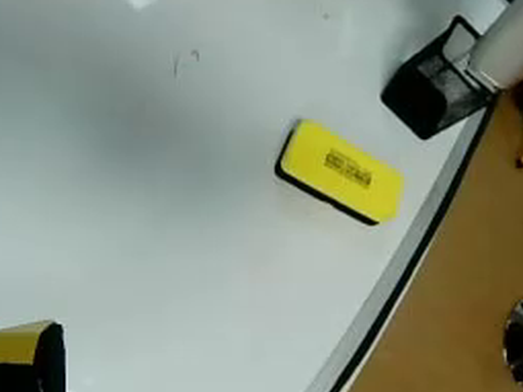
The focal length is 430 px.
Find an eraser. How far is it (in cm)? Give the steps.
Location: (339, 173)
Opposite edges: (285, 141), (398, 208)
Size in the image = sqrt((398 - 285)^2 + (208 - 141)^2) = 131 px
Physical size ≈ 11.7 cm
Distance from the camera = focal length * physical size / size in the image = 430 * 11.7 / 131 = 38.4 cm
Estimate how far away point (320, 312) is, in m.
0.336
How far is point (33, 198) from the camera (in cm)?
27.1
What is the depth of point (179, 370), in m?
0.271
